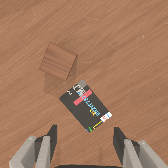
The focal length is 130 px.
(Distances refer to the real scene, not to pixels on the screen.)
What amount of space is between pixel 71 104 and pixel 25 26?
0.15 metres

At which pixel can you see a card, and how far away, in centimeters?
(85, 106), 23.8 centimeters

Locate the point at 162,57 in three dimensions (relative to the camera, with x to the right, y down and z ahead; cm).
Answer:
(13.0, -4.4, 23.0)

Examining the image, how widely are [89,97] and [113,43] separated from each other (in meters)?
0.10

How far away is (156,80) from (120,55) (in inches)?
3.05

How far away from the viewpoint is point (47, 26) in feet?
0.70

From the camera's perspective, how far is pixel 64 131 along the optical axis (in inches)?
9.69

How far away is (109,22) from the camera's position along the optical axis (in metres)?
0.22

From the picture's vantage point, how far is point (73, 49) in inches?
8.69

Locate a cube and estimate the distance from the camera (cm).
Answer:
(58, 61), 18.3 cm

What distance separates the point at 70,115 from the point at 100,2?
192 mm

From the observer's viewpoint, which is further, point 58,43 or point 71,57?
point 58,43

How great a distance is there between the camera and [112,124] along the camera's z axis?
0.25 m

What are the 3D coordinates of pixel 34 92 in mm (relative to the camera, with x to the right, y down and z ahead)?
(-87, 14, 230)

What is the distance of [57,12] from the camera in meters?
0.21

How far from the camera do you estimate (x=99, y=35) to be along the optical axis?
0.22 metres

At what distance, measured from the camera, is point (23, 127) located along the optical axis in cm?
24.1
